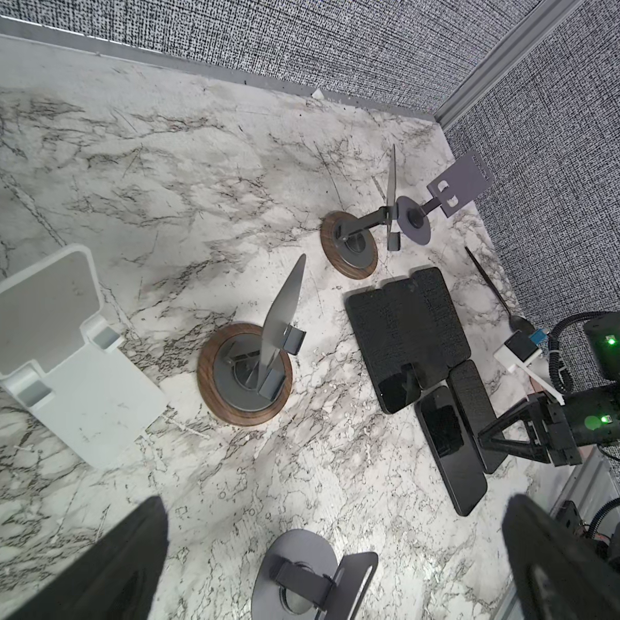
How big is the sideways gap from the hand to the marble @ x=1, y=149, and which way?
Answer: Roughly 266 millimetres left.
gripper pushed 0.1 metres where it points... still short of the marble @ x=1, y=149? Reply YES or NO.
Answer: YES
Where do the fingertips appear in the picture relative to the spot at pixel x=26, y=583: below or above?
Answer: The fingertips appear above the spot at pixel x=26, y=583 in the picture.
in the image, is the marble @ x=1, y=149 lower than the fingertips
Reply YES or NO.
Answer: NO.
